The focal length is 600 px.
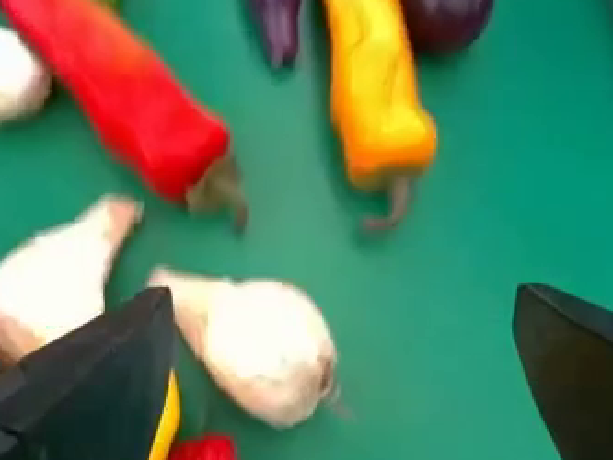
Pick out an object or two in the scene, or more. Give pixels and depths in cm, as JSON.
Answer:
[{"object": "garlic", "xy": [253, 343], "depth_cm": 18.1}]

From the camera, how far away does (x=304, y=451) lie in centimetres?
20.8

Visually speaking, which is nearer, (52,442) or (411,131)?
(52,442)

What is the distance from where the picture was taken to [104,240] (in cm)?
20.2

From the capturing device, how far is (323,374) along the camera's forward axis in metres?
0.184

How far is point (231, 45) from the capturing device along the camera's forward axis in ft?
0.859

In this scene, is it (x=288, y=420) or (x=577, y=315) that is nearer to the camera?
(x=577, y=315)

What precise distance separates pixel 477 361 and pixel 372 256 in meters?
0.055

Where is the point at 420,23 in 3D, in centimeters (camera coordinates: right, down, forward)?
(4.8, -8.7, 25.2)

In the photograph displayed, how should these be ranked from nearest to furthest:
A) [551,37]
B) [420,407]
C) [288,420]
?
[288,420] → [420,407] → [551,37]

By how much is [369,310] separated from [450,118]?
9.3 centimetres

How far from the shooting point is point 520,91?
0.886ft

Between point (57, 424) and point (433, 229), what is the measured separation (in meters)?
0.196

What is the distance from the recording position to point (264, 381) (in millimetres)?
178

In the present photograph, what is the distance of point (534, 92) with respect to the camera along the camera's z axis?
0.270 m

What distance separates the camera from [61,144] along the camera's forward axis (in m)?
0.237

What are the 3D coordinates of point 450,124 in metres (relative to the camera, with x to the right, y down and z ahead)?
(0.062, -0.046, 0.260)

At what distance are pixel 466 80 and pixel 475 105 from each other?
0.53 inches
